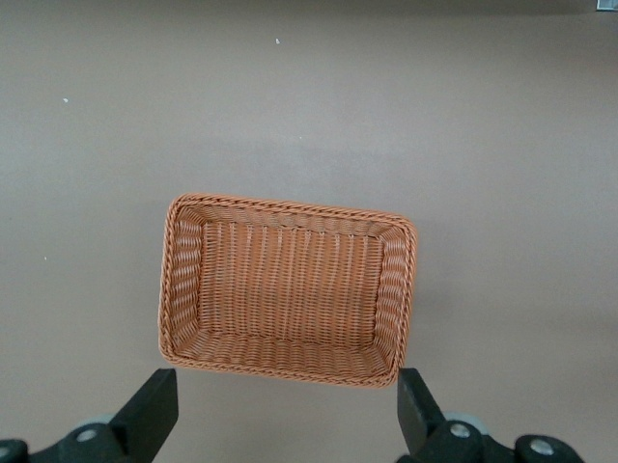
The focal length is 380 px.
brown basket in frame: 1
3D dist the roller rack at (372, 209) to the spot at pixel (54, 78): Roller rack not visible
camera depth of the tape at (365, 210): No tape in this image
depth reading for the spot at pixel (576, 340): 58.4 centimetres
